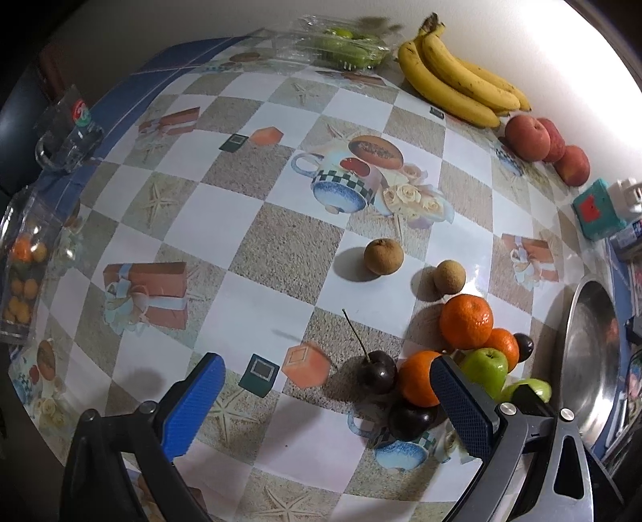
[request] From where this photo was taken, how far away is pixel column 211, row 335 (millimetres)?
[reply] around 152 millimetres
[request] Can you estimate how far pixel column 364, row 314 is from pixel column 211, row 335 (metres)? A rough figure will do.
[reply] around 0.11 metres
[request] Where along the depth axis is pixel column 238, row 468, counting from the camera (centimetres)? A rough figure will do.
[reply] around 13 centimetres
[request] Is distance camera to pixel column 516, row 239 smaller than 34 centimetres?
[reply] yes
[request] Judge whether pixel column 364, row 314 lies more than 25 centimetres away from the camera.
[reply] no
